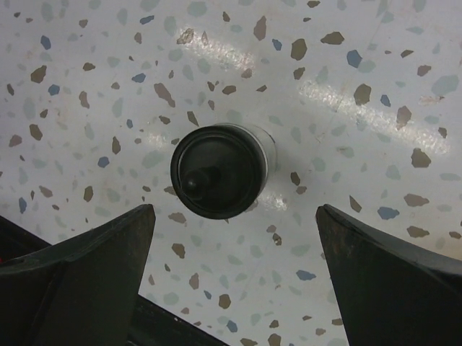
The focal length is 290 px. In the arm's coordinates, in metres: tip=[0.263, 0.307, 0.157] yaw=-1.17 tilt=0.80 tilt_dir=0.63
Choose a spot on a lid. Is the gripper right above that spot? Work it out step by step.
Lid: pixel (217, 166)
Spot straight below the gripper: (244, 202)
Offset right in the picture ≈ -0.015 m
Offset up in the picture ≈ 0.021 m
Picture right, in the arm's axes = (cos(yaw), sin(yaw)) = (cos(-1.17), sin(-1.17)) = (0.390, -0.921)
Picture up, in the arm's axes = (-sin(yaw), cos(yaw)) = (0.921, 0.390)
Move = offset right × picture right + offset up × picture up = -0.015 × (0.390, -0.921) + 0.021 × (0.921, 0.390) = (0.013, 0.022) m
Goal = tip + move = (0.263, 0.307) + (0.013, 0.022) = (0.276, 0.329) m
Length of the move = √(0.013² + 0.022²) = 0.026 m
Lined up (within 0.02 m)? 0.026 ≥ 0.02, so no
